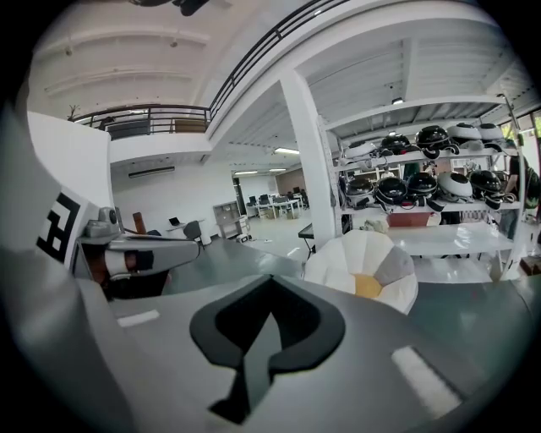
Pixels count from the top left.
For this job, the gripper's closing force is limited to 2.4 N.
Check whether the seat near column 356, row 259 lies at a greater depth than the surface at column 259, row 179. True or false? false
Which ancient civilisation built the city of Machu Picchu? Machu Picchu was built by the Inca.
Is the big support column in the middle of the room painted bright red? No, it is white.
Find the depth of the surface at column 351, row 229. The depth of the surface at column 351, row 229 is 5.3 feet.
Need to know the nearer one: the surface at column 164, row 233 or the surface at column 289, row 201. Of the two, the surface at column 164, row 233 and the surface at column 289, row 201, the one nearest the camera is the surface at column 164, row 233.
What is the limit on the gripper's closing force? The gripper's closing force is limited to 2.4 N.
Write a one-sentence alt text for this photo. A fisheye view of a bright white workshop with a railed upper level, shelves of rounded black and white devices, and a round cushion-like object in front.
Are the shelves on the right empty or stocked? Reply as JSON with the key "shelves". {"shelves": "stocked"}
